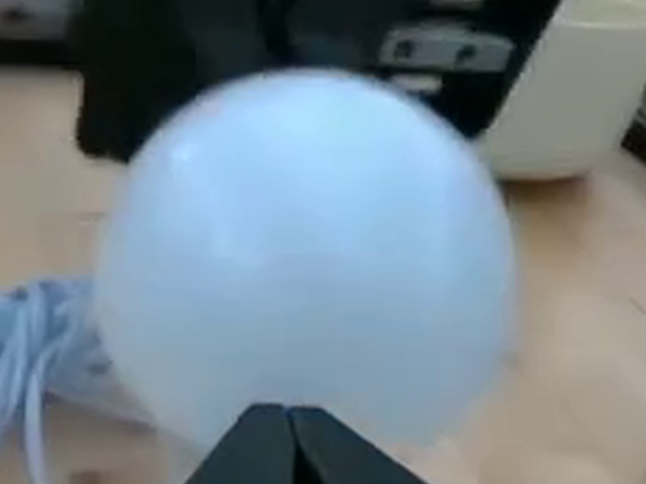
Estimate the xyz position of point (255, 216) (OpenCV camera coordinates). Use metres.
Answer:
(-0.009, -0.003, 0.120)

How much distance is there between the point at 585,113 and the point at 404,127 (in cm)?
35.4

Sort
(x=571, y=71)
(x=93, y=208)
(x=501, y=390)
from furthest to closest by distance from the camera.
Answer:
1. (x=571, y=71)
2. (x=93, y=208)
3. (x=501, y=390)

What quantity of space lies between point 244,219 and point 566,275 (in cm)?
33.1

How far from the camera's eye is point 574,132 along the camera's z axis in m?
0.47

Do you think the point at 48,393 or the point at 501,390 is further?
the point at 501,390

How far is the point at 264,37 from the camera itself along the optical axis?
0.21 metres

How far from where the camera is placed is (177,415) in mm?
126

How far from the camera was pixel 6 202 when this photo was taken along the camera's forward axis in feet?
1.28

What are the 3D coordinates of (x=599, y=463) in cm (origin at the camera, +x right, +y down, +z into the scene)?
(9.3, 7.6, 32.1)

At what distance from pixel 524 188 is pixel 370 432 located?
0.39 metres

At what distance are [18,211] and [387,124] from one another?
29.6 cm

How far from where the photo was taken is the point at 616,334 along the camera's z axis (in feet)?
1.29

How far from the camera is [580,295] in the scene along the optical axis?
0.41 metres

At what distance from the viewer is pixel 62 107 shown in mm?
485

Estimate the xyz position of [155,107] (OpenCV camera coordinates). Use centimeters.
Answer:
(-3.8, -3.0, 20.1)

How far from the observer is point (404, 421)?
126 millimetres

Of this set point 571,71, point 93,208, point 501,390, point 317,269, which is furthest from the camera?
point 571,71

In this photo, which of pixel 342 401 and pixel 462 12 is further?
pixel 462 12

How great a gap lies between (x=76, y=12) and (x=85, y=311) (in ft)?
0.37

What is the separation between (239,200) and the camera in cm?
12.0

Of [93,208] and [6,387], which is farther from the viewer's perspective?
[93,208]
